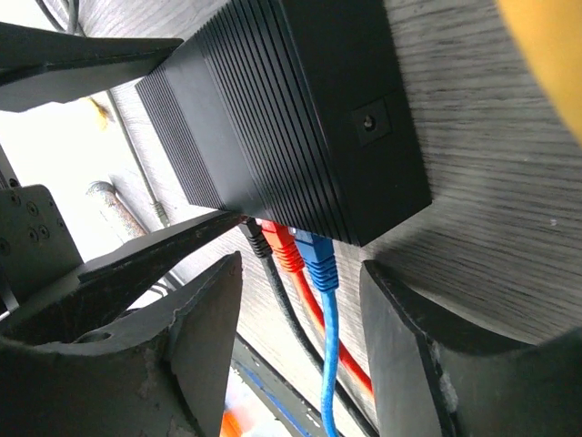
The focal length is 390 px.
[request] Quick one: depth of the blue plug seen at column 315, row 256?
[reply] Around 141 millimetres
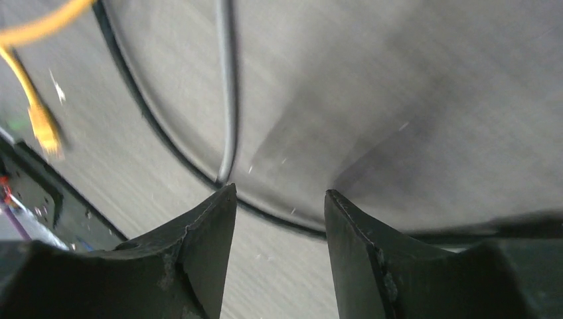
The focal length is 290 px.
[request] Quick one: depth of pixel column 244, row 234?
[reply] Around 196 millimetres
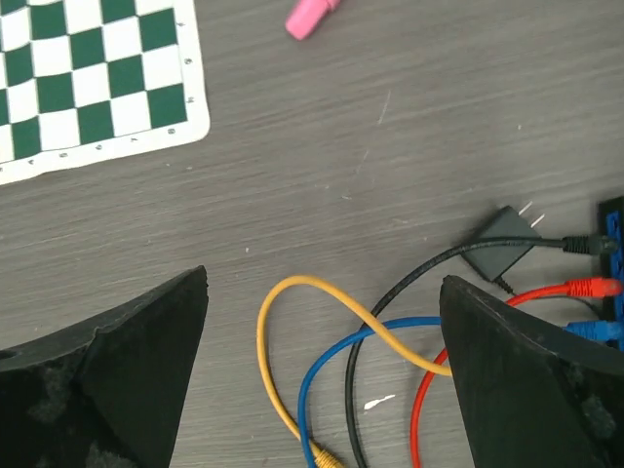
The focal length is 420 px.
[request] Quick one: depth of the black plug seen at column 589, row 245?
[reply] Around 285 millimetres
